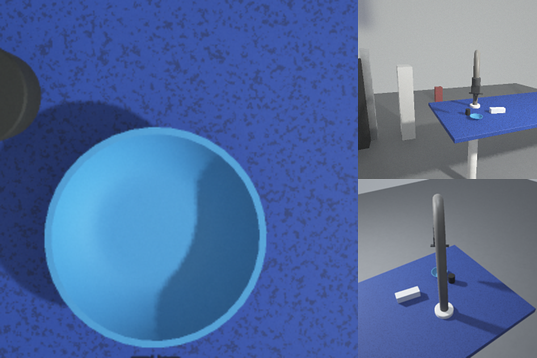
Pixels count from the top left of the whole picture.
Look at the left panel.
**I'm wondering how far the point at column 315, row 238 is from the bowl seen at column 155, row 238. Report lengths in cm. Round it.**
8 cm

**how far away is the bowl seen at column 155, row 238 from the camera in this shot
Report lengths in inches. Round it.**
11 in

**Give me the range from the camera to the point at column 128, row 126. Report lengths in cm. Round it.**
26 cm

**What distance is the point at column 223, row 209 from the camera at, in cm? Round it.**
27 cm

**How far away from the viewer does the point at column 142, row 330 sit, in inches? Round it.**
10 in

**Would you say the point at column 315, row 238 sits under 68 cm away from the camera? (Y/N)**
Y

